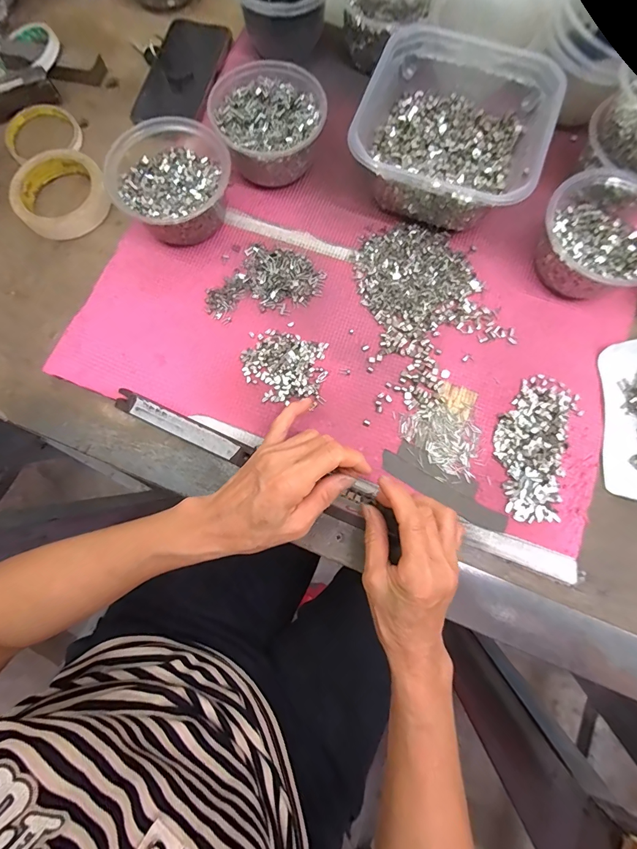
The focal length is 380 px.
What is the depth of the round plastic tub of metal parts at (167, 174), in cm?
38.7
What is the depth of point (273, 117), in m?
0.37
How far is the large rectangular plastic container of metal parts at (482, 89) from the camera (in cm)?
38.5
